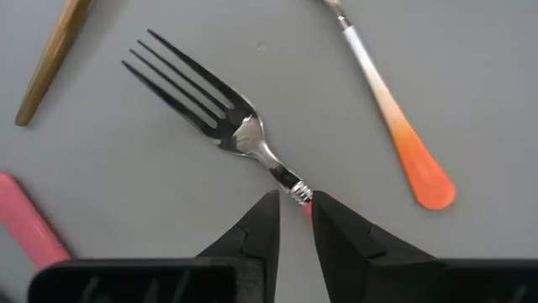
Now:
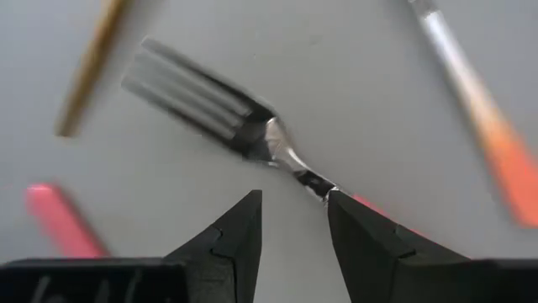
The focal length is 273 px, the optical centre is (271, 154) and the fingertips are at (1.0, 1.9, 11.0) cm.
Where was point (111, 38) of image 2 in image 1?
[79, 24]
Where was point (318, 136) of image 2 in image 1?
[284, 132]
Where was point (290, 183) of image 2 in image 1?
[265, 178]
